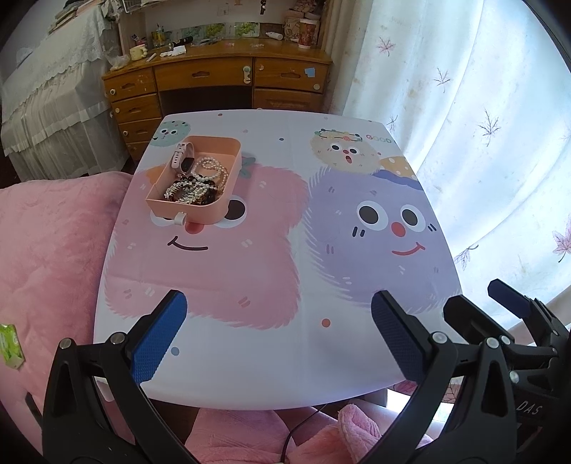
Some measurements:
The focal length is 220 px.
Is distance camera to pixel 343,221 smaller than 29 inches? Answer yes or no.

yes

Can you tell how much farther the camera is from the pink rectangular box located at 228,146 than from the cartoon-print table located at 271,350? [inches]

6.6

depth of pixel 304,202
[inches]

15.6

